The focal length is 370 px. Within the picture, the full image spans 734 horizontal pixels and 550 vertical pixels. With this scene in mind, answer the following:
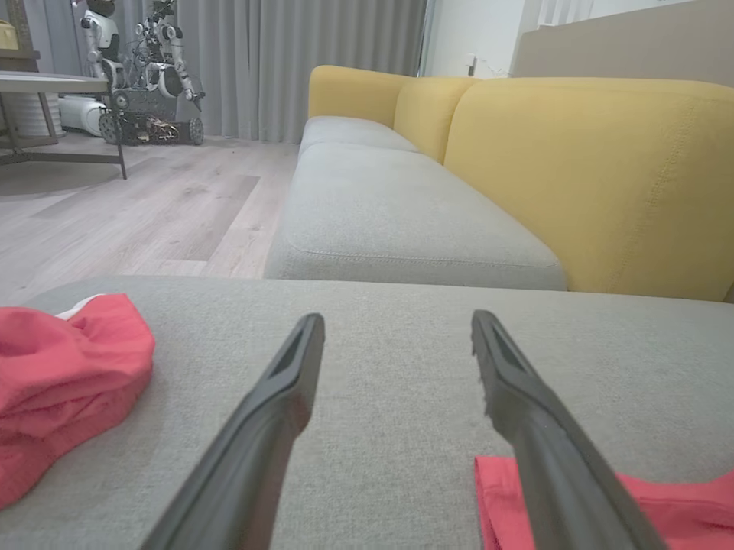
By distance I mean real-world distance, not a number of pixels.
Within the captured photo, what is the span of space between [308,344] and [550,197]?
0.879m

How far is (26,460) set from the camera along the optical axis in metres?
0.198

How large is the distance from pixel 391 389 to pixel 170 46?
3509 millimetres

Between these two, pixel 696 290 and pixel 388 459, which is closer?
pixel 388 459

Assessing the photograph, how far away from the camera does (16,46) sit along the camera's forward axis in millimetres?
2322

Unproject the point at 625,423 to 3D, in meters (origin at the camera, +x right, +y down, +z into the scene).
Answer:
(0.197, 0.113, 0.261)

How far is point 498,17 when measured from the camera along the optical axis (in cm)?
189.2

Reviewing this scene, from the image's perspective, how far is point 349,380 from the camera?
0.286 m

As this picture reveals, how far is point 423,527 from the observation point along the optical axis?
0.192 meters

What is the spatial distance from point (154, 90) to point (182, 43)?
41.3 centimetres

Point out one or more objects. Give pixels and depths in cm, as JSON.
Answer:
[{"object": "yellow backrest", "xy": [617, 184], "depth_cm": 64.4}]

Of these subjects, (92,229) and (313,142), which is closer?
(92,229)

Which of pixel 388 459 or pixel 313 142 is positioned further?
pixel 313 142

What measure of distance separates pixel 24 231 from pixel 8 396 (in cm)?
158.1

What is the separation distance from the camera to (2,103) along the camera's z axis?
2.066m

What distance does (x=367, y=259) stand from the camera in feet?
2.068

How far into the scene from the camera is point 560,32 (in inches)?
51.88

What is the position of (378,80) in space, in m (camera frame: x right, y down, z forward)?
(0.090, -1.379, 2.687)
